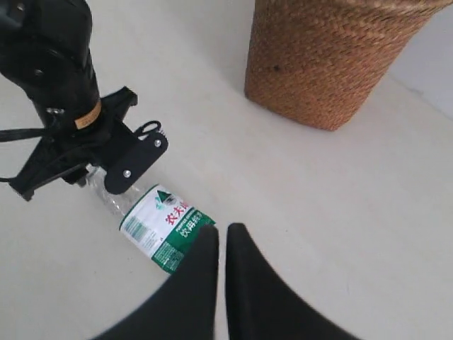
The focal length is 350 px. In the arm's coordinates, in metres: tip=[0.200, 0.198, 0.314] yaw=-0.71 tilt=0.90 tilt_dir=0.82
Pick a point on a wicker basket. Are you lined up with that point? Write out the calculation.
Wicker basket: pixel (320, 53)
Where the gripper would land if lowered vertically: (205, 333)
Error right in the picture ≈ 0.120 m
Error up in the picture ≈ 0.276 m
Picture right, in the arm's axes = (cos(yaw), sin(yaw)) = (cos(-0.71), sin(-0.71)) = (0.758, -0.652)
Picture up, in the arm's axes = (-sin(yaw), cos(yaw)) = (0.652, 0.758)
Move = error right × picture right + error up × picture up = 0.120 × (0.758, -0.652) + 0.276 × (0.652, 0.758) = (0.271, 0.131) m
Target = tip + move = (0.200, 0.198) + (0.271, 0.131) = (0.471, 0.329) m
Distance to move = √(0.271² + 0.131²) = 0.301 m
Lined up (within 0.02 m)? 0.301 ≥ 0.02, so no
